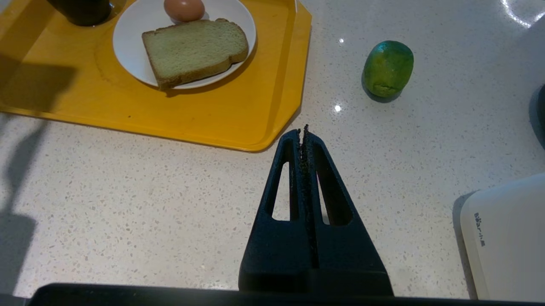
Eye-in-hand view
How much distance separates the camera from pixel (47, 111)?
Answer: Around 33.5 cm.
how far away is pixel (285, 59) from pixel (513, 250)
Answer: Around 31.6 cm.
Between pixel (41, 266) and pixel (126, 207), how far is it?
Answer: Around 9.3 cm.
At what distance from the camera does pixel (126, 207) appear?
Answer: Around 29.5 cm.
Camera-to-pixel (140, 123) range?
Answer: Around 33.5 cm.
